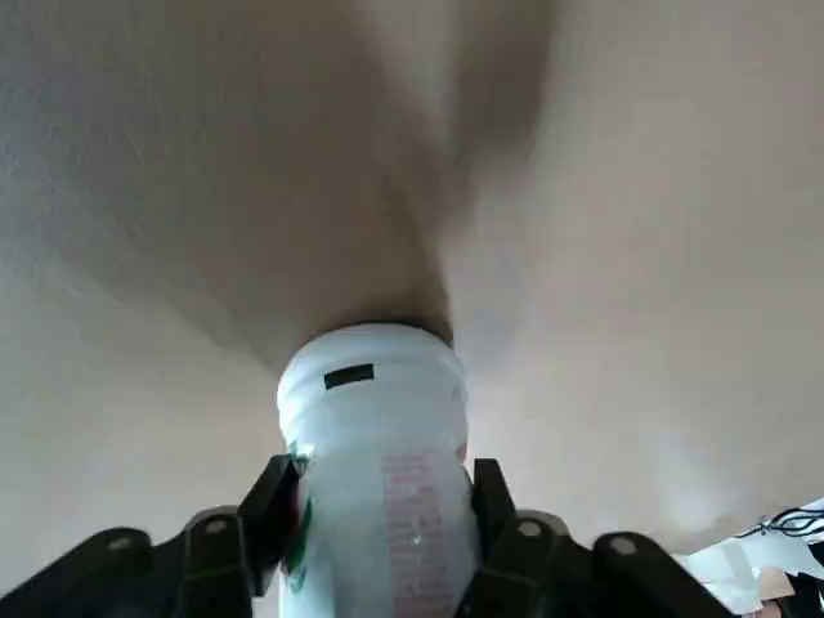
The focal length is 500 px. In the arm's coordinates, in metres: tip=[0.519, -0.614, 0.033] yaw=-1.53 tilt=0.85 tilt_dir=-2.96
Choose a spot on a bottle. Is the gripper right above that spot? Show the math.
Bottle: pixel (380, 451)
Spot straight below the gripper: (374, 374)
Offset right in the image ≈ -0.001 m
Offset up in the image ≈ 0.029 m (measured in the arm's xy plane; from this camera angle, the point appears below the landing spot)
Image right, in the arm's axes = (cos(yaw), sin(yaw)) = (cos(-1.53), sin(-1.53)) = (0.041, -0.999)
Image up, in the arm's axes = (-sin(yaw), cos(yaw)) = (0.999, 0.041)
Move = offset right × image right + offset up × image up = -0.001 × (0.041, -0.999) + 0.029 × (0.999, 0.041) = (0.029, 0.002) m
Target = tip + move = (0.519, -0.614) + (0.029, 0.002) = (0.548, -0.612) m
Length of the move = √(0.029² + 0.002²) = 0.029 m
Lined up (within 0.02 m)? 0.029 ≥ 0.02, so no
